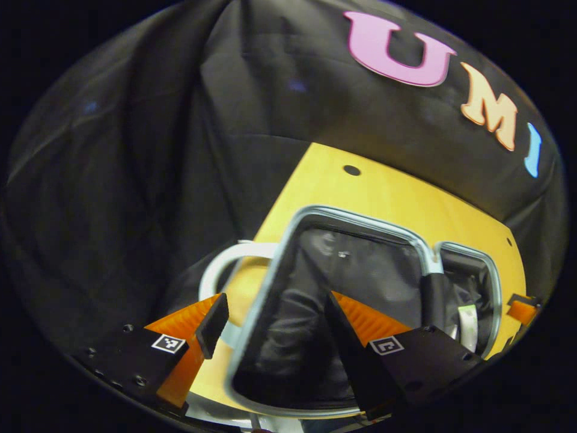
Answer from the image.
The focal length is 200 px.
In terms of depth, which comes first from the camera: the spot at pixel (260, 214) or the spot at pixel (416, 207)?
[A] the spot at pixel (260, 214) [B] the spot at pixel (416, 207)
B

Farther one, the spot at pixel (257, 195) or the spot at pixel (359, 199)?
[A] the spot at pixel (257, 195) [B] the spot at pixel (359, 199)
A

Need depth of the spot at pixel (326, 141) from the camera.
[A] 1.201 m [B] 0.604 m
B

